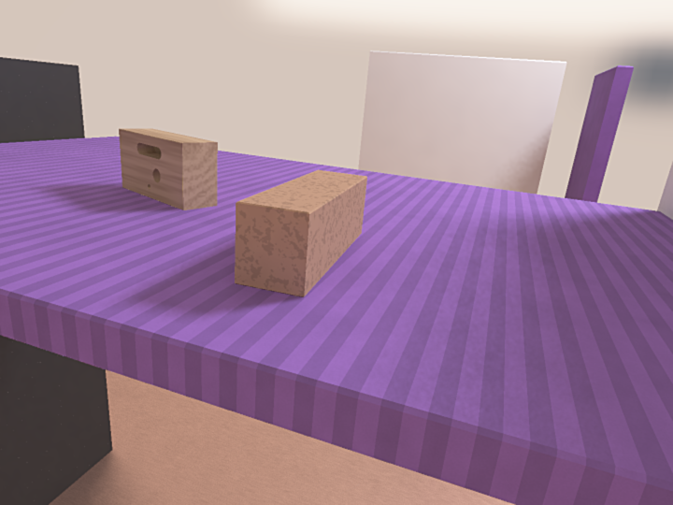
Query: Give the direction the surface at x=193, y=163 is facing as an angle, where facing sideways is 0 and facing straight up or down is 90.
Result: Roughly 0 deg.
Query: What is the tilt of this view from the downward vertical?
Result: Roughly 71 deg.
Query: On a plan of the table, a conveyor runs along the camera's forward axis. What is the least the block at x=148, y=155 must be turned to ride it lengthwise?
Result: Roughly 52 deg.
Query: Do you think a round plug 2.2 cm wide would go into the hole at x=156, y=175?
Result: No.
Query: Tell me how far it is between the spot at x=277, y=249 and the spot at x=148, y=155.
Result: Roughly 26.3 cm.
